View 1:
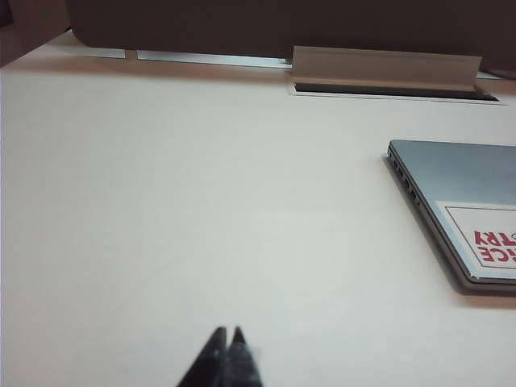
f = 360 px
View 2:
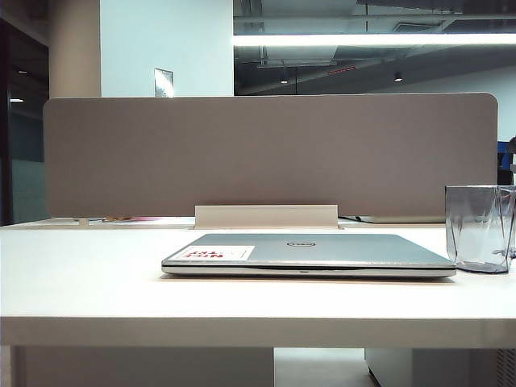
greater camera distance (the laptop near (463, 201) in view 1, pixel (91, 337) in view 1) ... the laptop near (463, 201) in view 1
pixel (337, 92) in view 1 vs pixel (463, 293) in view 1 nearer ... pixel (463, 293) in view 1
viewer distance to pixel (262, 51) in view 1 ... 73.0 centimetres
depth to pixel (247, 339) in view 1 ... 24.3 centimetres
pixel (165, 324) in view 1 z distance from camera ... 24.8 centimetres
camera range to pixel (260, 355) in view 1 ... 23.4 centimetres
